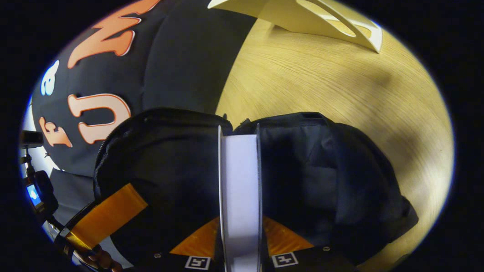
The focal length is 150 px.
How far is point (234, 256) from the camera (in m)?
0.104
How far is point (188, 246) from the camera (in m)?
0.083
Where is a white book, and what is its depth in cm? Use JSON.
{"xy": [240, 193], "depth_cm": 11.7}
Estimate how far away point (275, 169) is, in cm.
20.9
